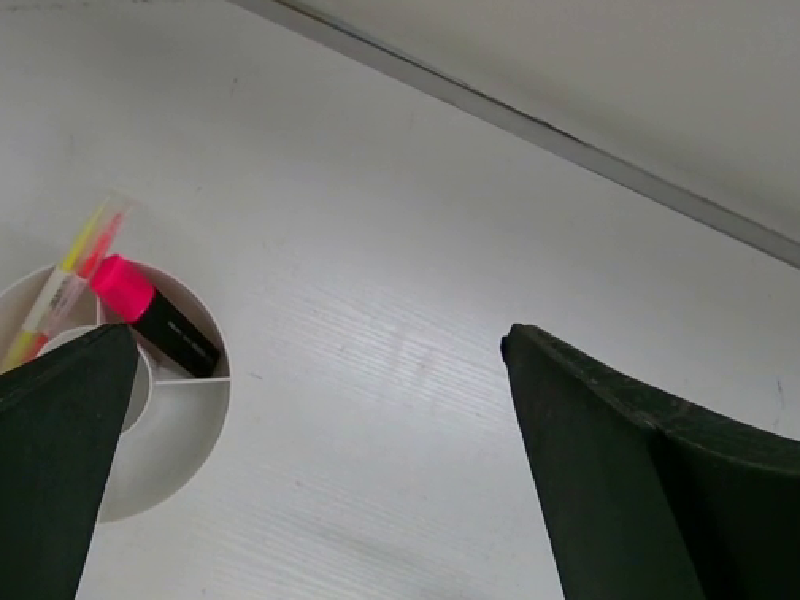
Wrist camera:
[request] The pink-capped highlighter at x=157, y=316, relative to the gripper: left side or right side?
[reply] Left.
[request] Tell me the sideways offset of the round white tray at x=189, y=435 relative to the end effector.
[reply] Left 8.5 centimetres.
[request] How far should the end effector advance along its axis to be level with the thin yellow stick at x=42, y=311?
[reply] 11.4 centimetres.
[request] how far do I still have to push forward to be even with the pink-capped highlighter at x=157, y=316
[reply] 12.7 centimetres.
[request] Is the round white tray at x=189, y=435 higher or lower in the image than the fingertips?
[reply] Lower.
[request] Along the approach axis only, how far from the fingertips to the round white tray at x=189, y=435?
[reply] 7.2 centimetres.
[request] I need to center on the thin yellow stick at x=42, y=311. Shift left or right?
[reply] Left.
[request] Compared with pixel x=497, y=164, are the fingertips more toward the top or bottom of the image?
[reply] Bottom.
